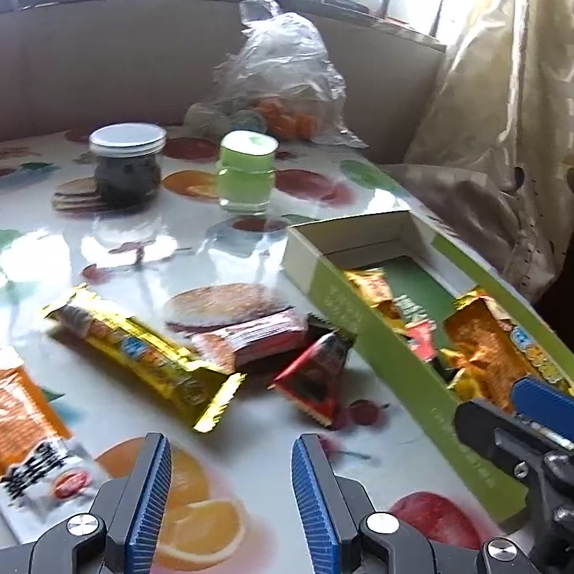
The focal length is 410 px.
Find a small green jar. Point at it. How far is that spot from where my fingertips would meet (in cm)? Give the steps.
Where the fingertips would meet: pixel (227, 449), depth: about 13.1 cm
Small green jar: pixel (244, 170), depth: about 34.1 cm
Forward = object depth - fingertip depth = 34.1 - 13.1 = 21.0 cm
Right of the fingertips: about 1.5 cm
Down from the fingertips: about -18.6 cm
Straight-line distance = sqrt(forward^2 + right^2 + down^2) = sqrt(21.0^2 + 1.5^2 + (-18.6)^2) = 28.1 cm
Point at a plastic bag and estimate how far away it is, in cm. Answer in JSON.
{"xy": [280, 80], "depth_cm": 44.4}
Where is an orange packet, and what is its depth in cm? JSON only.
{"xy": [9, 427], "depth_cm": 18.7}
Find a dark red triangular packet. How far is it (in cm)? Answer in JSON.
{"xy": [313, 377], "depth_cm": 22.8}
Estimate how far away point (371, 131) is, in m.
0.68
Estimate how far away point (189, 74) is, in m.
0.52
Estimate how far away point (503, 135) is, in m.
0.56
